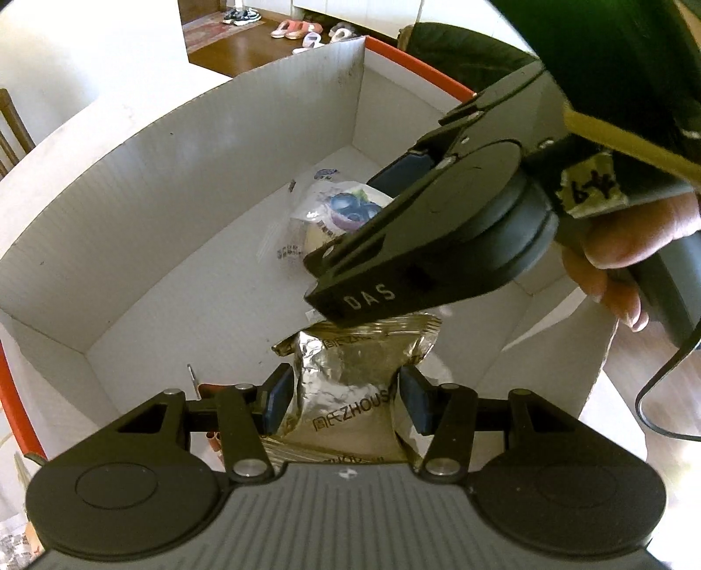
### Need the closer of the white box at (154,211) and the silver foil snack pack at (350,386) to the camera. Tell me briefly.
That's the silver foil snack pack.

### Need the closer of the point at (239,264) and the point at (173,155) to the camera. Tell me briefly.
That's the point at (173,155).

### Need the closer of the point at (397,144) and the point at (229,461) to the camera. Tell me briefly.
That's the point at (229,461).

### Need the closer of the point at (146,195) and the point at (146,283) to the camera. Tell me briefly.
That's the point at (146,195).

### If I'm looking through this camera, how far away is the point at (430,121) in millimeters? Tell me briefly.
Its depth is about 193 mm.

